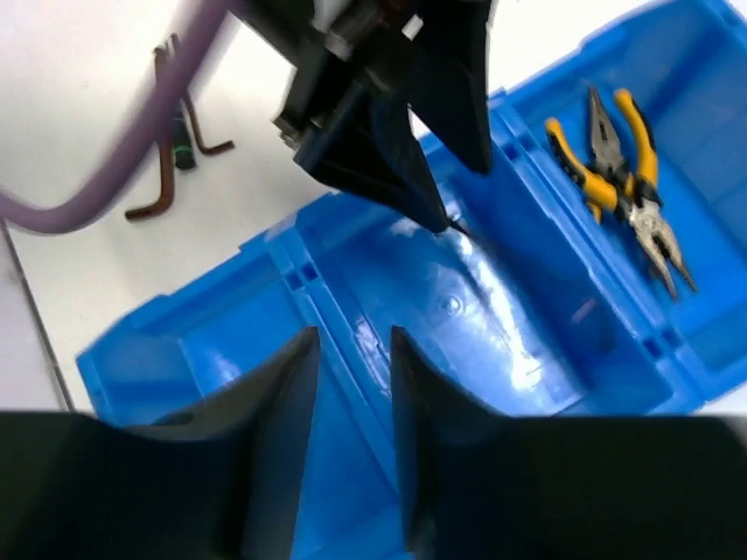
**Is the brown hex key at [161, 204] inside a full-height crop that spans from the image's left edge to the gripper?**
yes

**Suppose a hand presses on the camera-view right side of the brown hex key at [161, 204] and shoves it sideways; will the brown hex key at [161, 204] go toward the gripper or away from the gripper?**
away from the gripper

